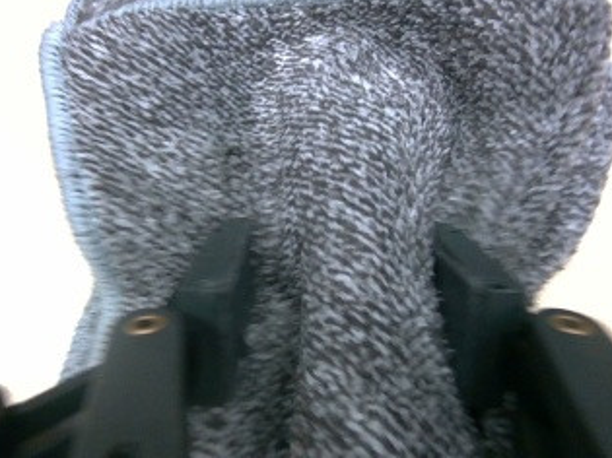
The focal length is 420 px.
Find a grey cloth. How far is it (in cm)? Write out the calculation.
Location: (350, 117)
Edges: (72, 224), (587, 224)
Span in pixels = 587 - 72 = 515 px
True span ≈ 11.3 cm
Depth = focal length * true span / span in pixels = 420 * 11.3 / 515 = 9.2 cm
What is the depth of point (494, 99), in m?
0.100
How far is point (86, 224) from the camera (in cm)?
9.1
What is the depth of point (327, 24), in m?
0.103
